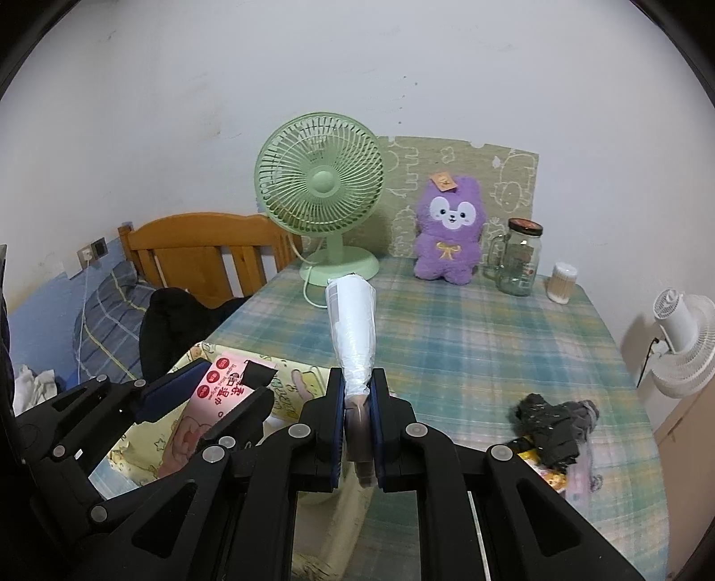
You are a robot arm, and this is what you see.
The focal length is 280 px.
What's nearer the camera in this picture, the surface at (509, 264) or the surface at (218, 175)? Reply in plain English.
That's the surface at (509, 264).
Estimate depth: the surface at (500, 197). I need it in metres. Reply in plain English.
About 0.496 m from the camera.
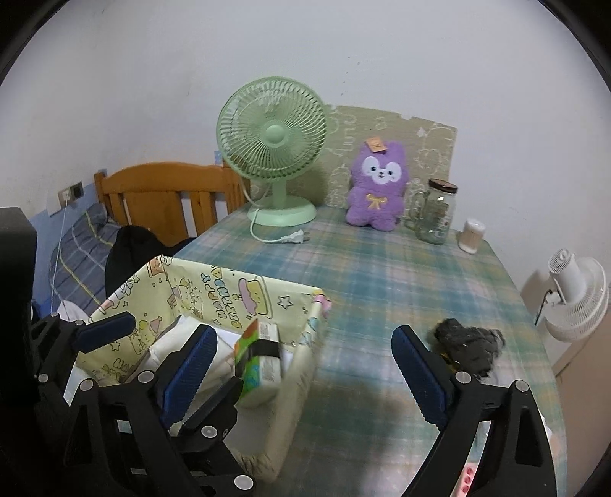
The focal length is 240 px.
What's nearer the camera in this picture, the surface at (214, 104) or the surface at (464, 127)? Reply in plain English.
That's the surface at (464, 127).
Estimate depth: the surface at (152, 270). I need it in metres. Reply in plain English.
About 0.223 m from the camera.
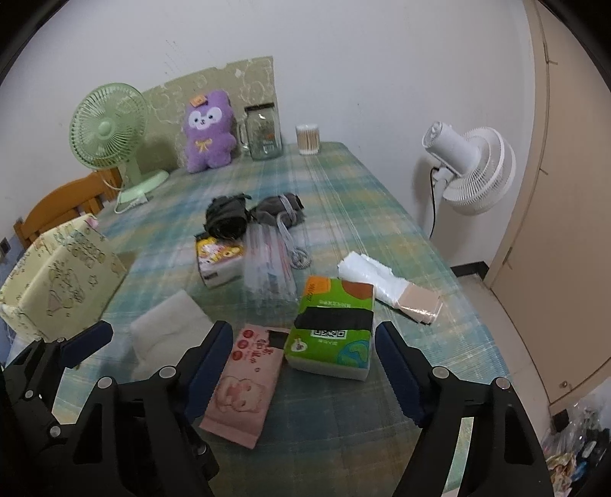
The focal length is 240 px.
What's nearer the camera in this picture, the surface at (302, 422) or the surface at (279, 258)? Reply in plain English.
That's the surface at (302, 422).
Estimate depth: the surface at (183, 114). I need it in metres. Reply in plain English.
About 0.507 m from the camera.
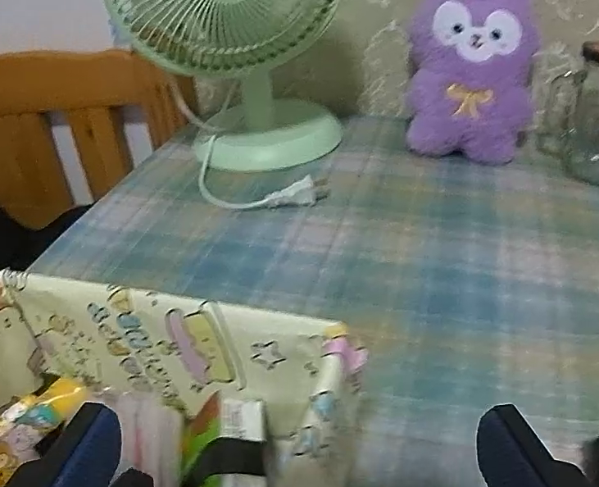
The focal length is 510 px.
What's nearer the camera in this picture, the surface at (465, 88) or the surface at (326, 252)? Reply in plain English.
That's the surface at (326, 252).
Estimate depth: the surface at (392, 154). I need it in metres. Reply in plain English.
About 0.532 m from the camera.
